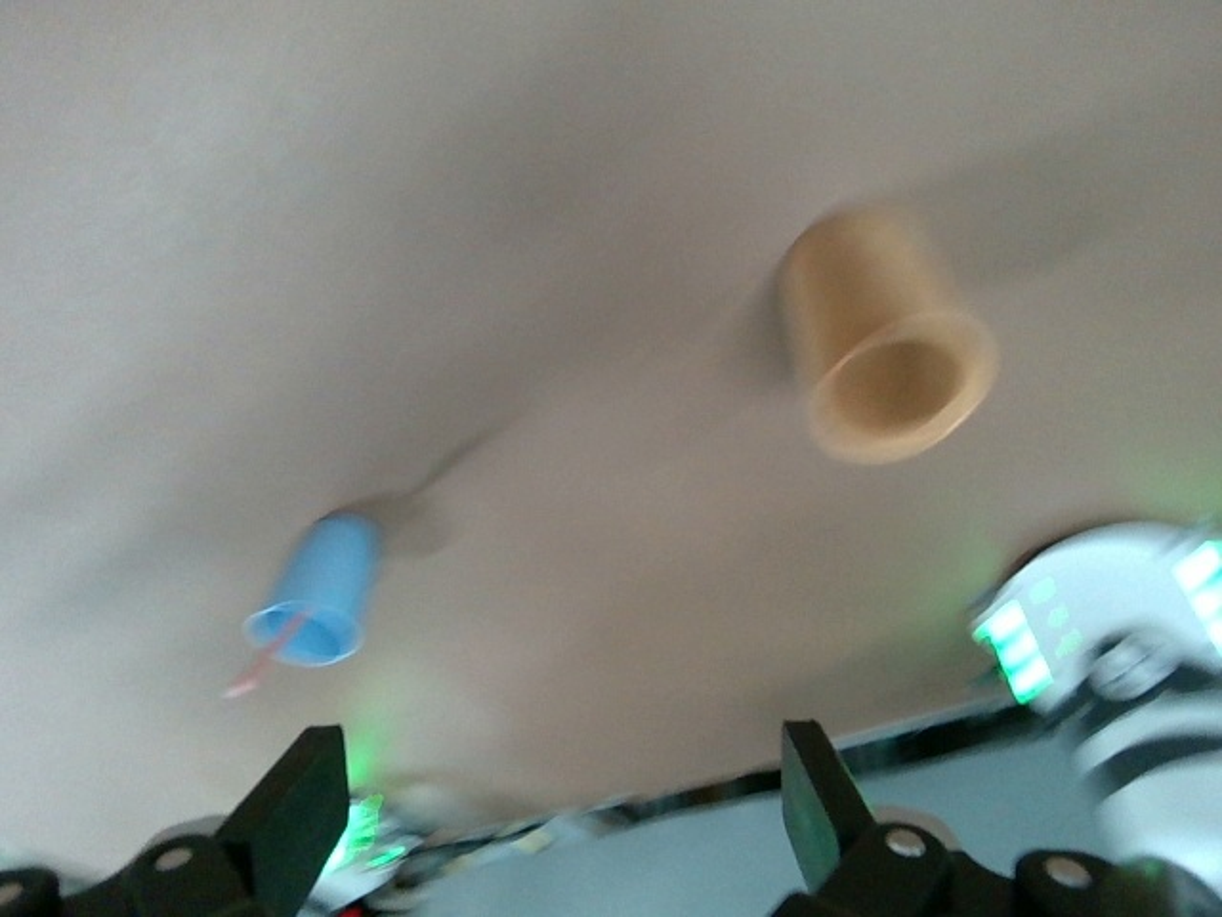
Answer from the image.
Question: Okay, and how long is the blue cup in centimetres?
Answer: 13.1

